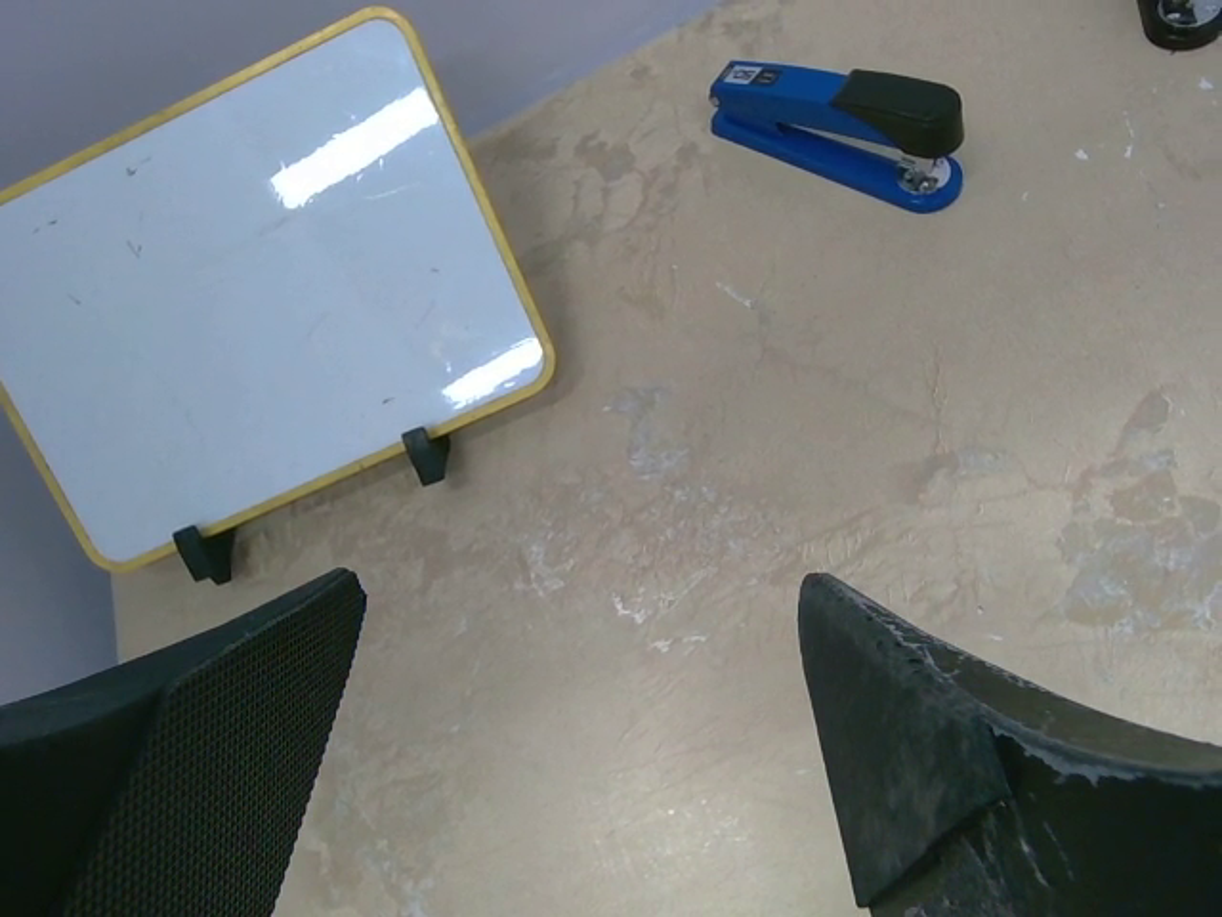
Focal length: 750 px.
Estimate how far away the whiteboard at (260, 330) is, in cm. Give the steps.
Actual size ≈ 21.2 cm
Endpoints: (162, 114), (328, 481)
Size in the image = sqrt((328 - 162)^2 + (481 - 114)^2) = 403 px
Distance from the camera = focal length * actual size / size in the image = 750 * 21.2 / 403 = 39.5 cm
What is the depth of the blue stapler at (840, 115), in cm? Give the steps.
Actual size ≈ 5.5 cm
Endpoints: (827, 176), (850, 73)
Size in the image = sqrt((850 - 827)^2 + (176 - 73)^2) = 106 px
Distance from the camera = focal length * actual size / size in the image = 750 * 5.5 / 106 = 38.9 cm
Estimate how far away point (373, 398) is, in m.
0.407
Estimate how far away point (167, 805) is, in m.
0.082
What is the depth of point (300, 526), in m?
0.444
